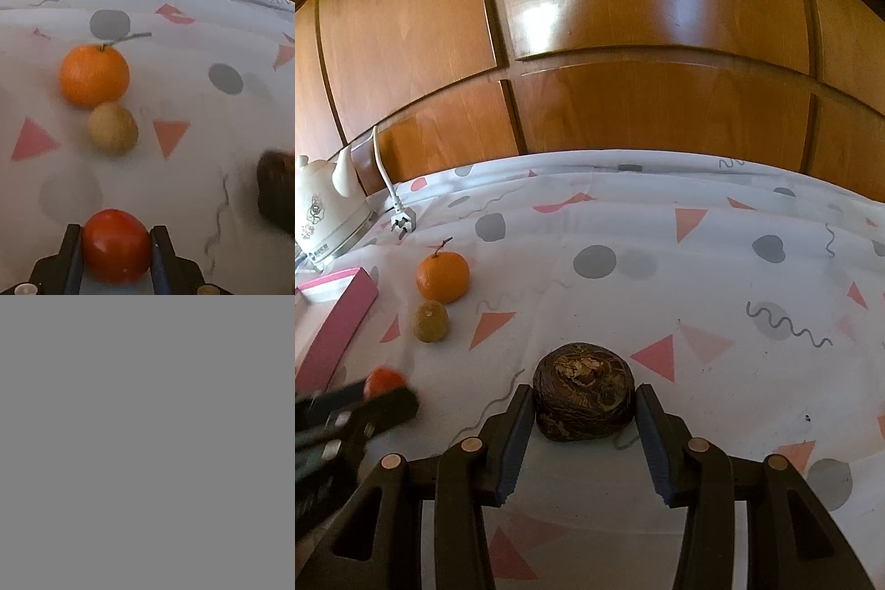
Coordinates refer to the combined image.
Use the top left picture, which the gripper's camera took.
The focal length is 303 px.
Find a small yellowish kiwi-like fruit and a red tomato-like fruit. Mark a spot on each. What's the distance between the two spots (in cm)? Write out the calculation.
Small yellowish kiwi-like fruit: pixel (113, 128), depth ≈ 14.5 cm
Red tomato-like fruit: pixel (116, 247), depth ≈ 10.6 cm
Difference in the image plane ≈ 4.6 cm
Depth difference = 14.5 − 10.6 = 3.9 cm
Straight-line distance = √(difference in the image plane² + depth difference²) = √(4.6² + 3.9²) = 6.0 cm
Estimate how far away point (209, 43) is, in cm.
22.6
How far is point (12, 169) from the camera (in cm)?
14.0
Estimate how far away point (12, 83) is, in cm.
17.1
